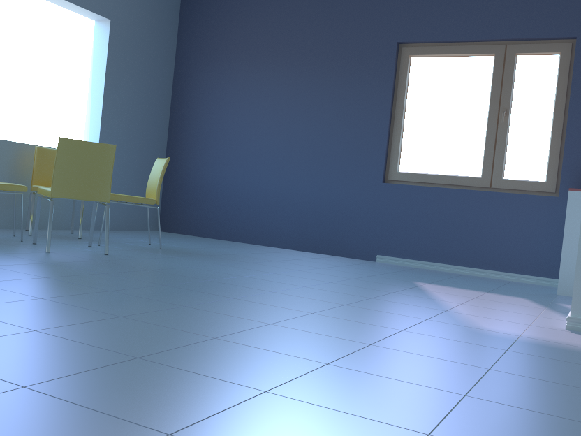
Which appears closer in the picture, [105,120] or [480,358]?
[480,358]

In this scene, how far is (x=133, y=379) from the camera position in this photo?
1439mm

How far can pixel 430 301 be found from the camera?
330cm

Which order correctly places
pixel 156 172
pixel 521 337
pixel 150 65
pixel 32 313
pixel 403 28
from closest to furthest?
pixel 32 313, pixel 521 337, pixel 156 172, pixel 403 28, pixel 150 65

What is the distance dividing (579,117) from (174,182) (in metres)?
3.96

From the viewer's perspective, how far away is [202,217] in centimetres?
646

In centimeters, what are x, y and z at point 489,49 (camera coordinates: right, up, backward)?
(167, 141, -520)

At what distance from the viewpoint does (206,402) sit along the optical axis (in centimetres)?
133

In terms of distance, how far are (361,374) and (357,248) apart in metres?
4.00

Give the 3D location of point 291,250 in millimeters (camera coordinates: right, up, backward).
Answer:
(10, -309, -5898)

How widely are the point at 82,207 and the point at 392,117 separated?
9.12ft

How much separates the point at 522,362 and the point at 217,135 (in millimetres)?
4806

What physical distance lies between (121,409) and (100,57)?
17.1 feet

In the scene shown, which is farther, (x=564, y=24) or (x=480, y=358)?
(x=564, y=24)

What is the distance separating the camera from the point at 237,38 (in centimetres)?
632

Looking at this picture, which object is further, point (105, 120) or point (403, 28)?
point (105, 120)

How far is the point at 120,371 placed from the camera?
149cm

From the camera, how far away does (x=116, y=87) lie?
597 cm

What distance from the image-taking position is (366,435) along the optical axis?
4.03ft

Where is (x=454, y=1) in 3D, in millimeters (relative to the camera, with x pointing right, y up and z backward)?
(1411, 1854, -5300)

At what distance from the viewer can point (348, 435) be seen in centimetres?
122

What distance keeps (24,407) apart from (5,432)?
0.42 ft

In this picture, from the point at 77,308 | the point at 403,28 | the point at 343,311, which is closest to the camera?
the point at 77,308
